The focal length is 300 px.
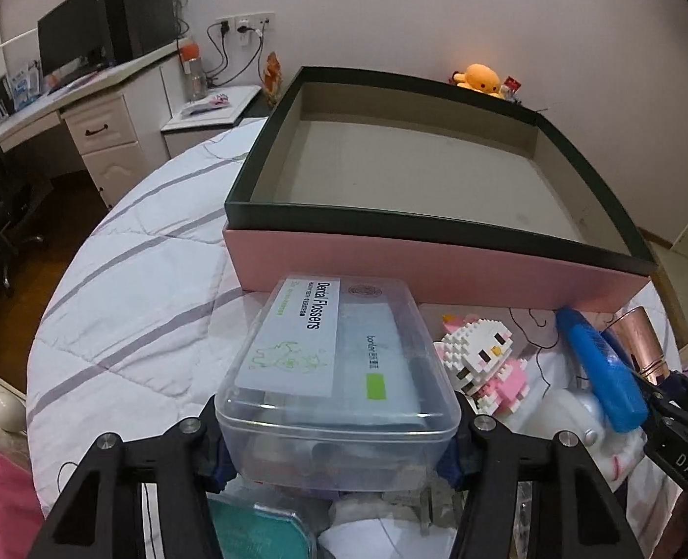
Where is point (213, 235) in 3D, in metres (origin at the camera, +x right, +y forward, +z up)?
(-0.084, 0.181, 0.029)

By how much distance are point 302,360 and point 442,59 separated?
135.8cm

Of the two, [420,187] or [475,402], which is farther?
[420,187]

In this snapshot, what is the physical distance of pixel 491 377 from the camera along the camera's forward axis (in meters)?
0.120

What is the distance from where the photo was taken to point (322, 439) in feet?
0.216

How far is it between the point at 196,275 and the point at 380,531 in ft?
0.513

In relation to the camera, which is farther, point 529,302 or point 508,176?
point 508,176

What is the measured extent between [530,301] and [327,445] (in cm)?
15.3

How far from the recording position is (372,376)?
0.263ft

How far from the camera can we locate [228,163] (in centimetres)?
23.1

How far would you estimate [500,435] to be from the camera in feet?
0.222

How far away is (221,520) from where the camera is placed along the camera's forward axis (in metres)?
0.069

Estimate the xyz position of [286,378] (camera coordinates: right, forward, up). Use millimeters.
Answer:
(-15, 77, -26)

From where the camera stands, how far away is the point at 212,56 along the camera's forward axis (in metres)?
0.933

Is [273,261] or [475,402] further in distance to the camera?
[273,261]

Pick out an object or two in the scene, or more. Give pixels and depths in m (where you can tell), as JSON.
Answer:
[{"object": "clear floss box", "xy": [336, 382]}, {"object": "pink tray", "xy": [432, 269], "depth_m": 0.140}]

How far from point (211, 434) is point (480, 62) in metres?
1.453

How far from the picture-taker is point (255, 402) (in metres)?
0.069
